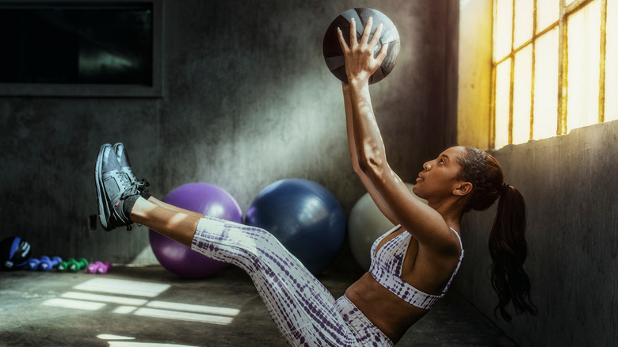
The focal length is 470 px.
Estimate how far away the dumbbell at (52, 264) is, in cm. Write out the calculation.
Edge pixels: (39, 259), (62, 260)
Real span ~ 19.0 cm
Span in the image = sqrt((62 - 39)**2 + (260 - 259)**2) = 23 px
Depth = focal length * real span / span in the image = 470 * 19.0 / 23 = 388.3 cm
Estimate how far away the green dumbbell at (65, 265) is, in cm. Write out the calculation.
Edge pixels: (57, 266), (77, 265)
Real span ~ 16.5 cm
Span in the image = sqrt((77 - 57)**2 + (266 - 265)**2) = 20 px
Depth = focal length * real span / span in the image = 470 * 16.5 / 20 = 387.8 cm
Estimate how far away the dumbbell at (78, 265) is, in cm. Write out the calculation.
Edge pixels: (69, 265), (88, 265)
Real span ~ 15.6 cm
Span in the image = 88 - 69 = 19 px
Depth = focal length * real span / span in the image = 470 * 15.6 / 19 = 385.9 cm
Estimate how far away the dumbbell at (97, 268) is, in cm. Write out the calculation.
Edge pixels: (87, 266), (111, 267)
Real span ~ 19.7 cm
Span in the image = sqrt((111 - 87)**2 + (267 - 266)**2) = 24 px
Depth = focal length * real span / span in the image = 470 * 19.7 / 24 = 385.8 cm
